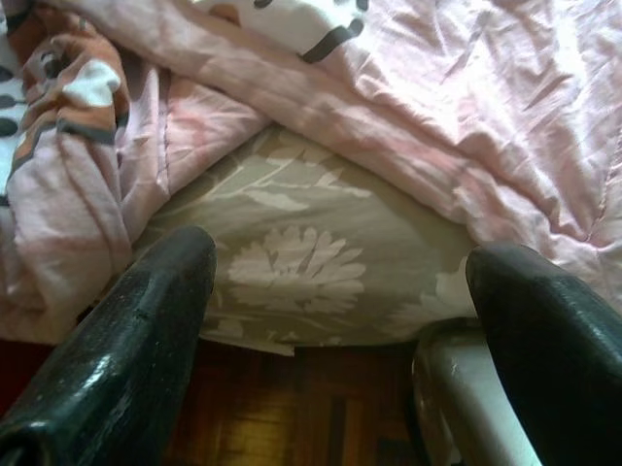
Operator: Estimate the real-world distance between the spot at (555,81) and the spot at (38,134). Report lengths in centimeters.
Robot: 36.3 centimeters or so.
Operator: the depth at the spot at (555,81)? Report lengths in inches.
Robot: I'd say 10.7 inches.
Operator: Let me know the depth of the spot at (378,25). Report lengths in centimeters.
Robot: Maybe 29.1 centimeters.
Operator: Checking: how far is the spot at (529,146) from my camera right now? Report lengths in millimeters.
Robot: Roughly 262 millimeters from the viewpoint.
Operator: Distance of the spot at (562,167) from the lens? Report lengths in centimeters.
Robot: 25.3 centimeters.
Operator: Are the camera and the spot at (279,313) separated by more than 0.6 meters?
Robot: Nope
